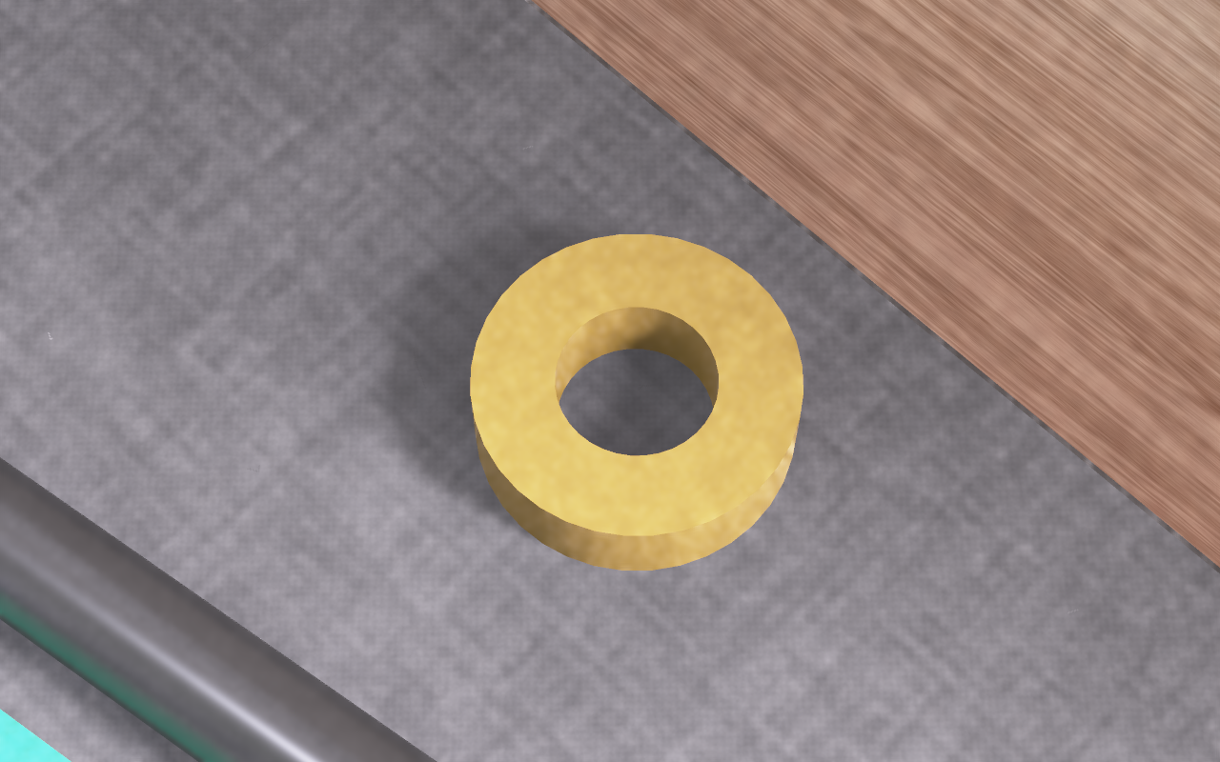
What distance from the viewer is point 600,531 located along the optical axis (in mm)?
434

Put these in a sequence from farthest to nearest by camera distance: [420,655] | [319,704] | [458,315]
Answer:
[458,315] → [420,655] → [319,704]

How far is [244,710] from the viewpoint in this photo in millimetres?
412

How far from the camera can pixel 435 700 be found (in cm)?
44.0

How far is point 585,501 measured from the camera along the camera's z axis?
1.433 ft

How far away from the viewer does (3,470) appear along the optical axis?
0.437 m

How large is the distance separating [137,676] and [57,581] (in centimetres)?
2.4

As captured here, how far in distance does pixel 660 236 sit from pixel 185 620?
12.1cm

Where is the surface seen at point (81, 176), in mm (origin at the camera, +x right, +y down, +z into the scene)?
(-112, -43, 488)

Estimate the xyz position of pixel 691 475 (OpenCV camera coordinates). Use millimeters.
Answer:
(16, 18, 439)

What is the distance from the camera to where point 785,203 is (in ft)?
2.199

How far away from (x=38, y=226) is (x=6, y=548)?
0.283ft

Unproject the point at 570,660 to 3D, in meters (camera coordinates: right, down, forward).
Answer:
(-0.008, 0.054, 0.443)

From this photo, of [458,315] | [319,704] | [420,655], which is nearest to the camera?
[319,704]

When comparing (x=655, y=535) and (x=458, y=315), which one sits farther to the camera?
(x=458, y=315)

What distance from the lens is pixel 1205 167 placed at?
1.646 ft

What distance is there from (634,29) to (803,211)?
0.072 m

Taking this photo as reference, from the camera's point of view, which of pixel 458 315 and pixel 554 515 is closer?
pixel 554 515

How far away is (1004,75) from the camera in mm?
536

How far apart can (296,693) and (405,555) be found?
0.046 m

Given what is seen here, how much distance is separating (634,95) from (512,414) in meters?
0.090

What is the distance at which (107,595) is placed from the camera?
1.383 feet
